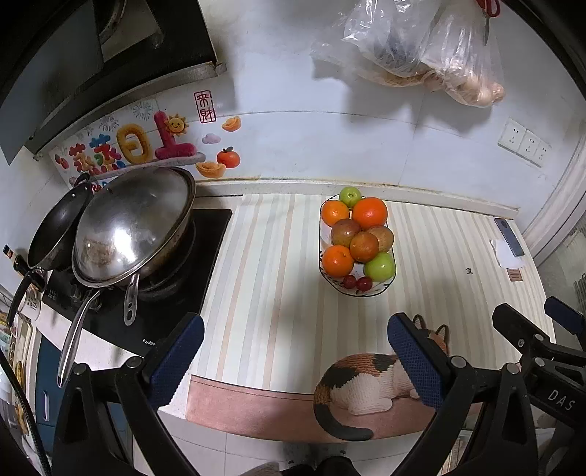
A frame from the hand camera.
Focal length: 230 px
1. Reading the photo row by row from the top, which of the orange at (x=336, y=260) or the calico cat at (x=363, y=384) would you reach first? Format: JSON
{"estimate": "the orange"}
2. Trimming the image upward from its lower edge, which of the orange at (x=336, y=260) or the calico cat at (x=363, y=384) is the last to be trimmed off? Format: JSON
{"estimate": "the orange"}
